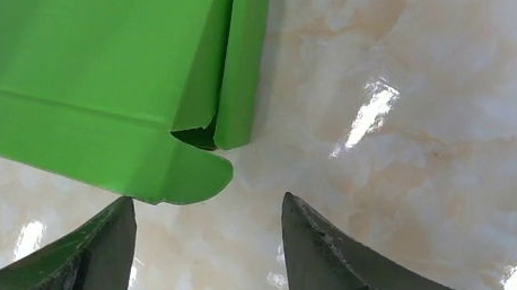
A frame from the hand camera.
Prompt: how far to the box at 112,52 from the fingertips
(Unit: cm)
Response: 7 centimetres.

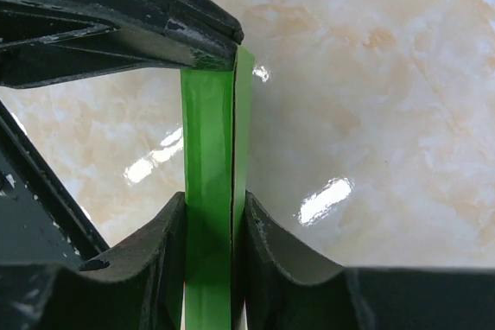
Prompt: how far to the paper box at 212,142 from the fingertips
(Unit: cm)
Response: 4 centimetres.

